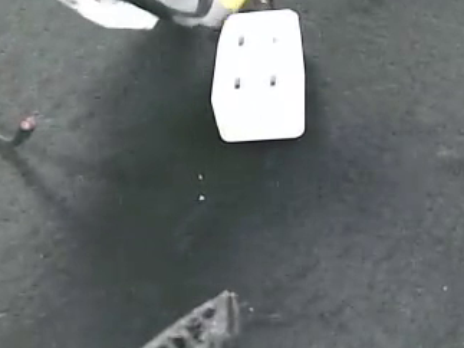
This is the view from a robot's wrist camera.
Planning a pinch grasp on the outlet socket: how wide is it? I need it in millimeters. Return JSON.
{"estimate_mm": 31}
